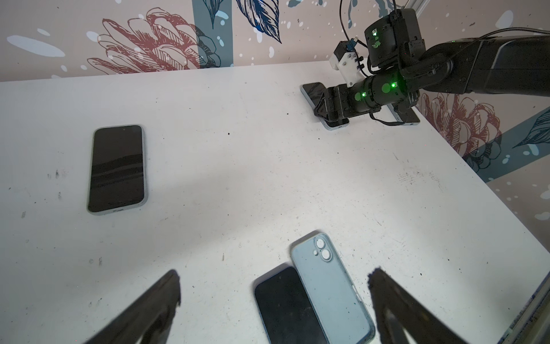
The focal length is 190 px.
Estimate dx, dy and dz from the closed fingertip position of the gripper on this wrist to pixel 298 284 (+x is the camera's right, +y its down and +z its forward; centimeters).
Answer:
(3.7, 11.2, 19.5)

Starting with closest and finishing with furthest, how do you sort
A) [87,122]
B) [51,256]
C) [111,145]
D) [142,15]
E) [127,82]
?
1. [51,256]
2. [111,145]
3. [87,122]
4. [142,15]
5. [127,82]

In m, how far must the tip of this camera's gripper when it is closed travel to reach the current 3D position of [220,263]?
0.223

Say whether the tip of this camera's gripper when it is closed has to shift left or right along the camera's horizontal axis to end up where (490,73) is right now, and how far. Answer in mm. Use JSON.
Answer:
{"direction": "right", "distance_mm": 255}

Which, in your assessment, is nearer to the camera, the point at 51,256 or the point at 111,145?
the point at 51,256

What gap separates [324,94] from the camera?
42.3 cm

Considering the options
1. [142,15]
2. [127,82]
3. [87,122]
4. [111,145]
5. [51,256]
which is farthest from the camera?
[127,82]

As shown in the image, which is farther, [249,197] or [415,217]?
[415,217]

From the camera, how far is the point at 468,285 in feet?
1.172

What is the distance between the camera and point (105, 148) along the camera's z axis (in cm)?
32.1

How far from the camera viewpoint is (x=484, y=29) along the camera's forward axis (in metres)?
0.487

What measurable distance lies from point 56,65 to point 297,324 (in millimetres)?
611

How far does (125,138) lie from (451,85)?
1.650 feet

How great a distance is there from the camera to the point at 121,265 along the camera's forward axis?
259mm

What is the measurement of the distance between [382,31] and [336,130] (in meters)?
0.212

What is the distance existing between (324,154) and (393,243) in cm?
20.8

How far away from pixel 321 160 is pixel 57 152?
46.8cm

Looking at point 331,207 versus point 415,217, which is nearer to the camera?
point 331,207

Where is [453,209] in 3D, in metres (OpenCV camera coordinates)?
(0.409, 0.089, 0.441)

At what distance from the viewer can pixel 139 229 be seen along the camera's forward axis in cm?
28.5

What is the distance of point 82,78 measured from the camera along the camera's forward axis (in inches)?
15.47

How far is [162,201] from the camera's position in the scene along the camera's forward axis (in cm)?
31.1

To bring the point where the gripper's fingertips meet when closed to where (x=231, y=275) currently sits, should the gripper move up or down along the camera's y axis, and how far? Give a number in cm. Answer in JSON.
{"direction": "down", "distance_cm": 9.6}

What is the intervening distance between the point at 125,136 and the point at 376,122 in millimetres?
582

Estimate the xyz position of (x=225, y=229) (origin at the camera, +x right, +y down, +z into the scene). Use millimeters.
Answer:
(-79, 93, 311)

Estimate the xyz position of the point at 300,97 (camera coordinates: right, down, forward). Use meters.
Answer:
(0.070, -0.175, 0.516)

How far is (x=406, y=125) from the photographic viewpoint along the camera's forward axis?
55.8 cm
